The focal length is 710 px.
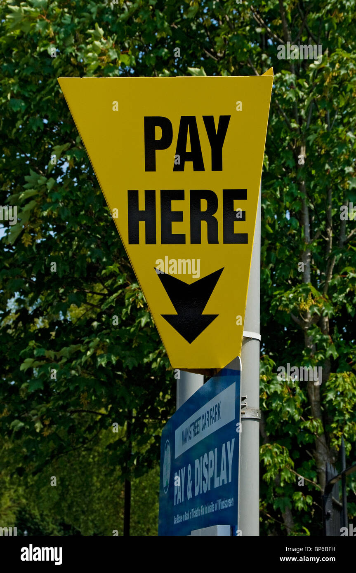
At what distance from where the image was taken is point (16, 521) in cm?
3759

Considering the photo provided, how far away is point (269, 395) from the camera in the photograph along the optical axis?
27.5ft

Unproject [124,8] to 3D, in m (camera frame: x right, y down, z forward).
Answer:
(-0.73, -3.76, 9.56)

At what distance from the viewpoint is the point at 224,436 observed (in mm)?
2439

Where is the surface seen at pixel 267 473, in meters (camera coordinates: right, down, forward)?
(1.03, 2.16, 8.14)

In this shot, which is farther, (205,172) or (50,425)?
(50,425)

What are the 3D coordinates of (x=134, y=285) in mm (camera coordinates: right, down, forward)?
(-557, -19, 9078)

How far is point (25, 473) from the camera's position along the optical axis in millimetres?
10875

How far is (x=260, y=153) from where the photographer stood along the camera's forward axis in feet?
8.86

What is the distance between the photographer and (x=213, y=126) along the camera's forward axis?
108 inches

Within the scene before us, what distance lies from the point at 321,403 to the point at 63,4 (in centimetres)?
632

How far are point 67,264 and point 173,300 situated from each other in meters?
7.07

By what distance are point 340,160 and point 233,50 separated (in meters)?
2.08

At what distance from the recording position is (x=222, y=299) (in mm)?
2688

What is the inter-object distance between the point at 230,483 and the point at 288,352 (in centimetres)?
757

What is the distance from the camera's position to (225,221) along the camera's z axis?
2686 mm

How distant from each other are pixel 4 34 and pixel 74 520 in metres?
17.2

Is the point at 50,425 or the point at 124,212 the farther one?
the point at 50,425

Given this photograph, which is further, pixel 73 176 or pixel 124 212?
pixel 73 176

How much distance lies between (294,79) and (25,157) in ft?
14.1

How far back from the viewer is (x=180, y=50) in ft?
33.9
